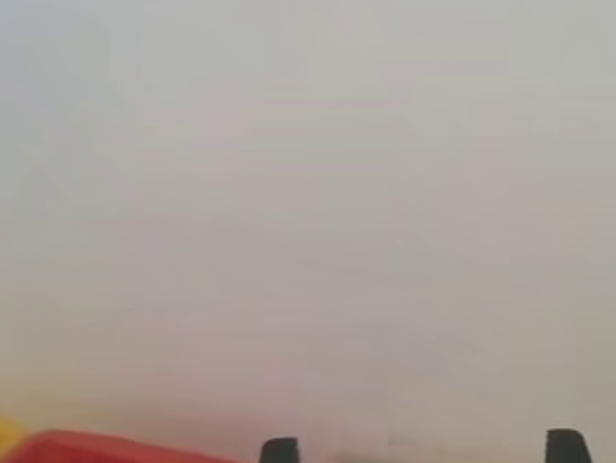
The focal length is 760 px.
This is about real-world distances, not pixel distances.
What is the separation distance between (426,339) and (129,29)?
0.699 feet

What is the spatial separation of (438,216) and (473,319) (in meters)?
0.053

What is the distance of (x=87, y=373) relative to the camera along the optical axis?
0.531m

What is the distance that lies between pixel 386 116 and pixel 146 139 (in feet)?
0.486

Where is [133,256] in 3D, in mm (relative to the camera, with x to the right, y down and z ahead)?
(-103, 16, 465)

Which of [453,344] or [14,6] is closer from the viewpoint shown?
[453,344]

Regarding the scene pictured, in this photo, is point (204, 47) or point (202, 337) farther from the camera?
point (202, 337)

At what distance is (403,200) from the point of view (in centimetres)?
34.4

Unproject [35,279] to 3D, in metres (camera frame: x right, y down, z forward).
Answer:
(-0.180, 0.033, 0.524)

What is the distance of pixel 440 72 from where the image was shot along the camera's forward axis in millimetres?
308

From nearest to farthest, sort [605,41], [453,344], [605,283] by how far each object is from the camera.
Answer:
[605,41] → [605,283] → [453,344]

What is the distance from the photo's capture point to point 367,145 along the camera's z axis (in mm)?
343

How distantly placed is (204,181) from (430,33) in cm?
15.5

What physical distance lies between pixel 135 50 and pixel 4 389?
1.042 ft

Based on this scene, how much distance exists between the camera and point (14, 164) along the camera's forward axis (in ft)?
1.605

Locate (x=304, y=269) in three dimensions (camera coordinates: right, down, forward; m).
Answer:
(-0.001, 0.020, 0.395)

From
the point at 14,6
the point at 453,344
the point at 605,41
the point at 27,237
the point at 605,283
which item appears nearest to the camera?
the point at 605,41

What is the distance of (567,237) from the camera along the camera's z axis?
30.5cm

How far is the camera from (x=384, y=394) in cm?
39.8

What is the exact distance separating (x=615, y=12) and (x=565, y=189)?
0.070 m

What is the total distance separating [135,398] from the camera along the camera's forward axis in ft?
1.686

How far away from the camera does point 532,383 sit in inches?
13.50

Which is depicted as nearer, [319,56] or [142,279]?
[319,56]
